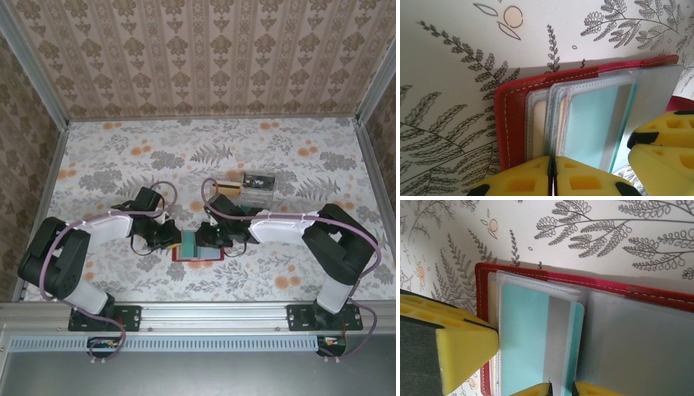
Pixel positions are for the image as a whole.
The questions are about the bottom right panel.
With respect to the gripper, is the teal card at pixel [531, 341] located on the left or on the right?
Left
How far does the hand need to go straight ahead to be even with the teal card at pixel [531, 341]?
2.6 centimetres
